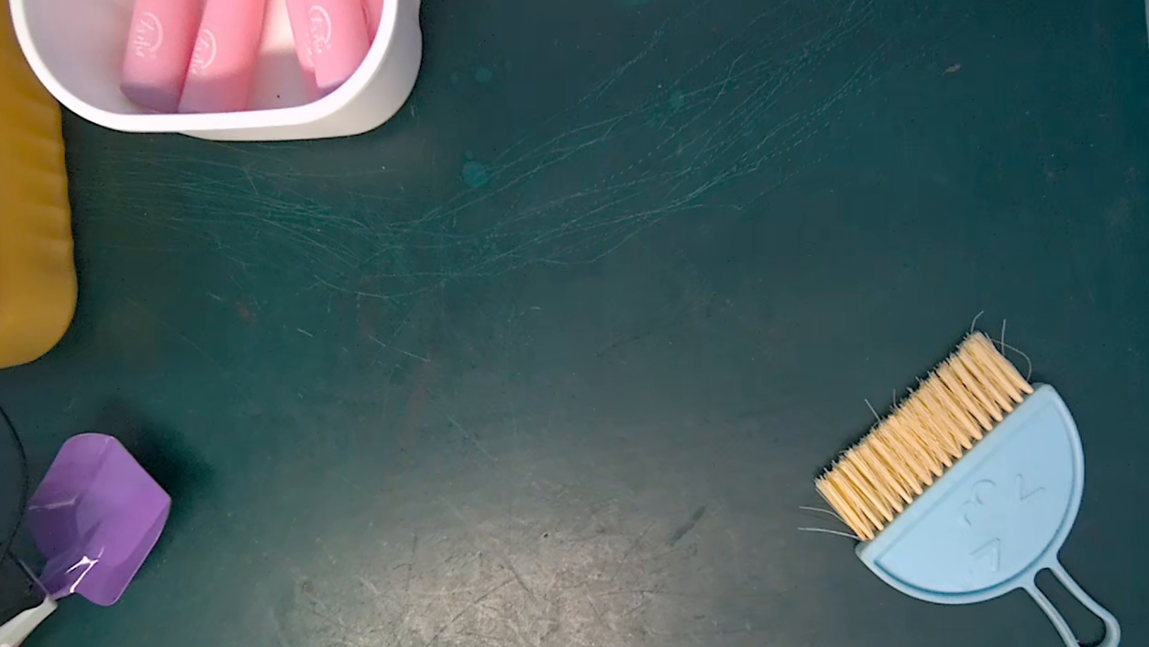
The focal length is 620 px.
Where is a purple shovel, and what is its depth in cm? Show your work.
Position in the image: (96, 513)
Endpoints: (36, 490), (147, 555)
Span in the image = √((147 - 36)² + (555 - 490)²) = 129 px
Actual span ≈ 6.8 cm
Distance = focal length · actual span / span in the image = 620 · 6.8 / 129 = 32.7 cm
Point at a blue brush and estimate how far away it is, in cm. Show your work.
Position in the image: (953, 490)
Endpoints: (927, 600), (1082, 456)
Span in the image = √((1082 - 927)² + (600 - 456)²) = 212 px
Actual span ≈ 10.2 cm
Distance = focal length · actual span / span in the image = 620 · 10.2 / 212 = 29.8 cm
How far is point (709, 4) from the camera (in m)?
0.30
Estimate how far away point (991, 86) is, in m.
0.30
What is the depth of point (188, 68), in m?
0.29
